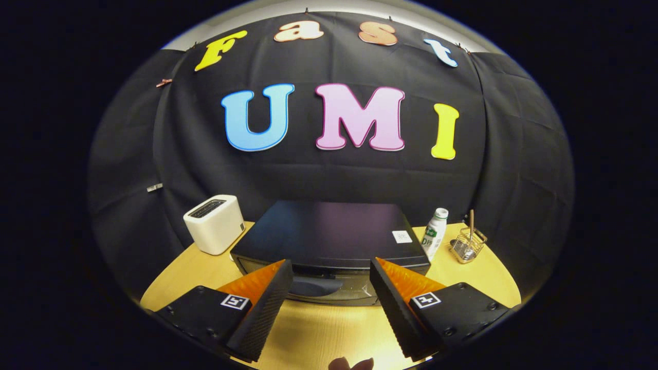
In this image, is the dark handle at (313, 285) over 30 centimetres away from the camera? No
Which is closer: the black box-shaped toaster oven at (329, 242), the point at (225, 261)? The black box-shaped toaster oven at (329, 242)
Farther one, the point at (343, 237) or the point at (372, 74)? The point at (372, 74)
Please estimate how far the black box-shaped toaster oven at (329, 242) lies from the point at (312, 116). 53.3 centimetres
